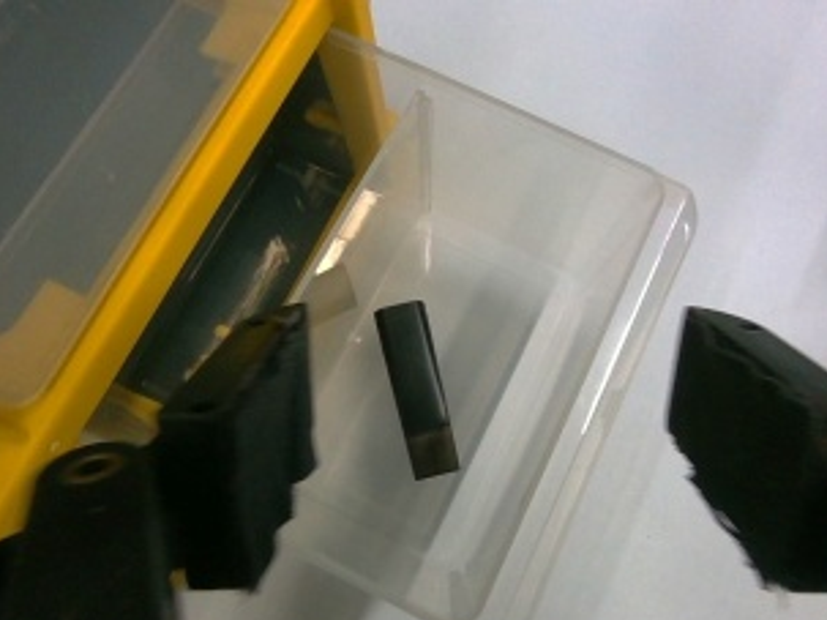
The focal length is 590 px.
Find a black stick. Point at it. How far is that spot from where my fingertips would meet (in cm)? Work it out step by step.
Where the fingertips would meet: at (490, 367), depth ≈ 11.4 cm
Black stick: at (416, 389), depth ≈ 20.2 cm
Ahead = object depth - fingertip depth = 20.2 - 11.4 = 8.8 cm
Right of the fingertips ≈ -1.8 cm
Down from the fingertips ≈ 1.3 cm
Total distance = √(ahead² + right² + down²) = √(8.8² + (-1.8)² + 1.3²) = 9.1 cm
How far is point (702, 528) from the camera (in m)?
0.222
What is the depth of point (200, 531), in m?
0.073
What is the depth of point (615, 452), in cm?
22.9
